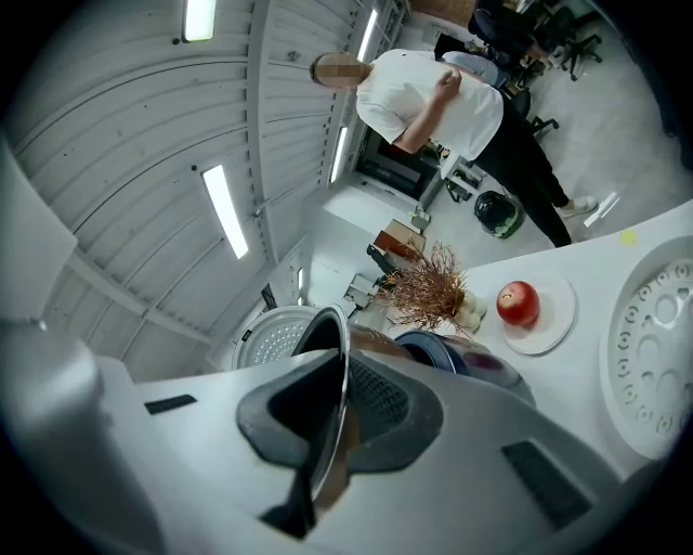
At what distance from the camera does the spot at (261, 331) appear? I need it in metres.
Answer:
0.3 m
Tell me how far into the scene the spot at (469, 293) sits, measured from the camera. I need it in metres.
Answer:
0.3 m
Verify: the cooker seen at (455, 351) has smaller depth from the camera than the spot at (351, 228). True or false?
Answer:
true
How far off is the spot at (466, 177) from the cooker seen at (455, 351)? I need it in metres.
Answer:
2.9 m
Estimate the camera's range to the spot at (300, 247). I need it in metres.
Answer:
4.6 m
